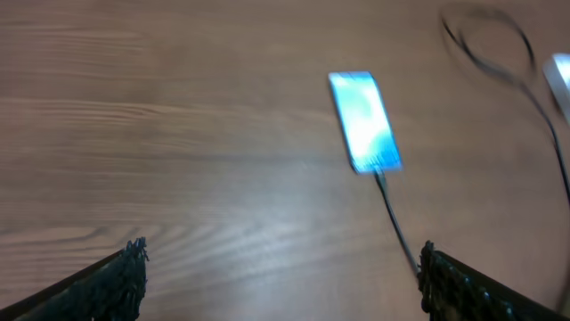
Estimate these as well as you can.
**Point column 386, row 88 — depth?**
46.9 centimeters.

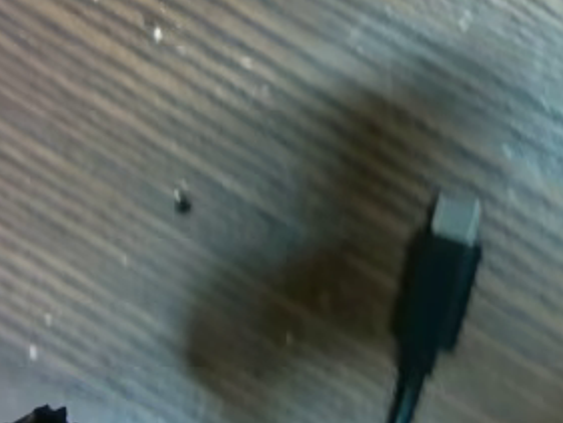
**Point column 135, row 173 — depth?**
13.0 centimeters.

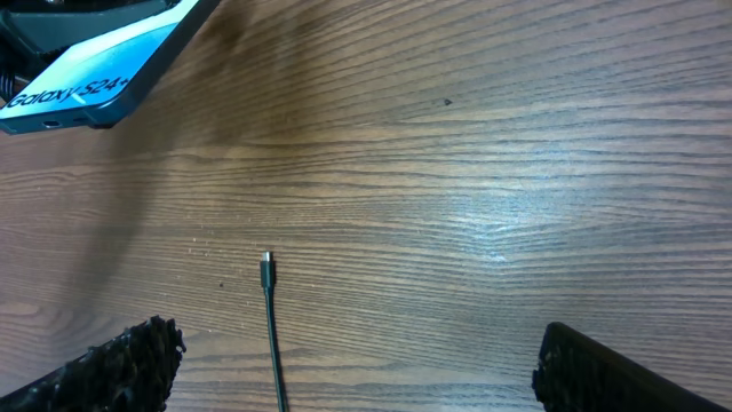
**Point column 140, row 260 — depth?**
35.9 centimeters.

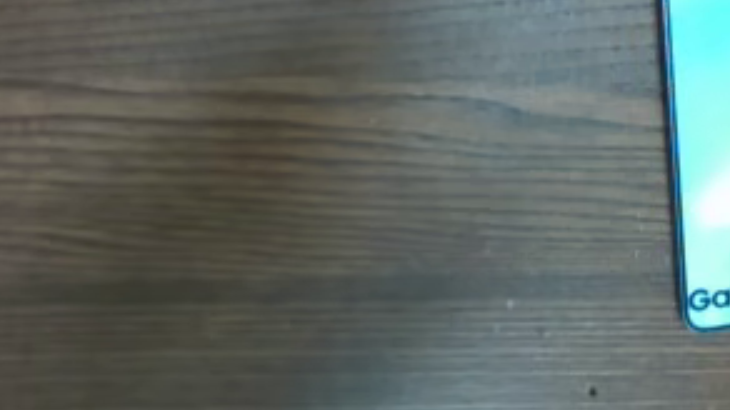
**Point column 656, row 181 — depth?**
30.1 centimeters.

